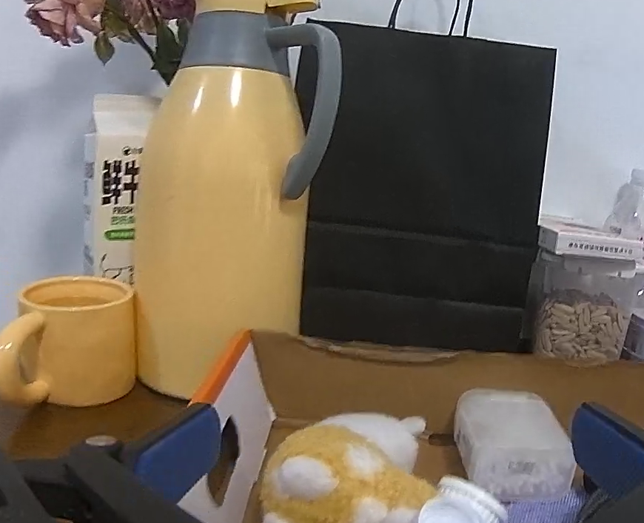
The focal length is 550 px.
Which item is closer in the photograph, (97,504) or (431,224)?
(97,504)

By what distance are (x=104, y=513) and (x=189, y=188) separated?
324 mm

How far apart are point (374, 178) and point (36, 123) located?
0.458 m

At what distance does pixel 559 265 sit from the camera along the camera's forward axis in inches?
19.58

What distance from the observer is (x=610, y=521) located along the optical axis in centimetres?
6.3

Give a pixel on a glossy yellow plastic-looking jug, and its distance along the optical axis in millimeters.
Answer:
(220, 221), 387 millimeters

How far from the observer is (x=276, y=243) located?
0.406 metres

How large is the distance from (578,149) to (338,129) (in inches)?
11.93

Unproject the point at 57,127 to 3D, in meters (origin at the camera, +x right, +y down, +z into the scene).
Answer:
(-0.346, -0.171, 0.644)

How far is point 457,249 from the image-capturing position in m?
0.523

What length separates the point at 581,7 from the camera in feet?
1.880

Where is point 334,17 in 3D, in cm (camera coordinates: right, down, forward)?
(0.9, -28.3, 60.0)

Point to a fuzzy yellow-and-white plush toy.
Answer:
(327, 487)

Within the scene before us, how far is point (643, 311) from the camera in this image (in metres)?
0.550

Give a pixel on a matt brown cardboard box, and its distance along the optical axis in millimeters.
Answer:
[460,380], 361 millimeters

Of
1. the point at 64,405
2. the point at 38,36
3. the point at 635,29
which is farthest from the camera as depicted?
the point at 38,36

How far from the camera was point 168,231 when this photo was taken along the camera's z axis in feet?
1.286

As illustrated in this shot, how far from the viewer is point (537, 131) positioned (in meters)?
0.491

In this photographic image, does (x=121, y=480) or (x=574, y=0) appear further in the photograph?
(x=574, y=0)

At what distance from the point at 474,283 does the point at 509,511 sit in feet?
0.924
